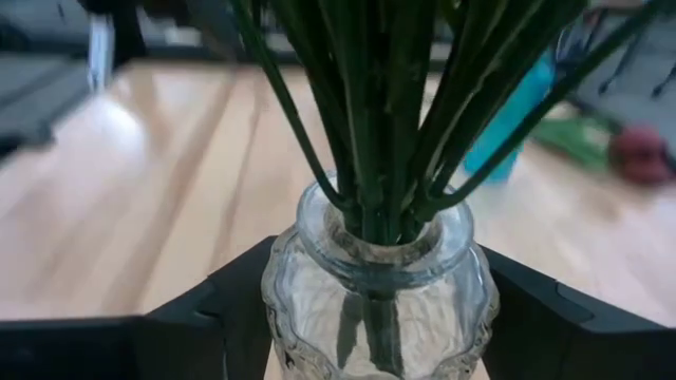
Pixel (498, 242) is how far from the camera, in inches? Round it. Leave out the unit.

12

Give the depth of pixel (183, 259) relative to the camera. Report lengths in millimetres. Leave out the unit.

259

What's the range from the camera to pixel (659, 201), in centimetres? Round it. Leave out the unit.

37

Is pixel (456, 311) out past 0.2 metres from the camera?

No.

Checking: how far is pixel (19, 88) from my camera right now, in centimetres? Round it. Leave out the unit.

47

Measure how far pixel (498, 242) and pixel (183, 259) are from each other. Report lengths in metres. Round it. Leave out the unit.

0.26

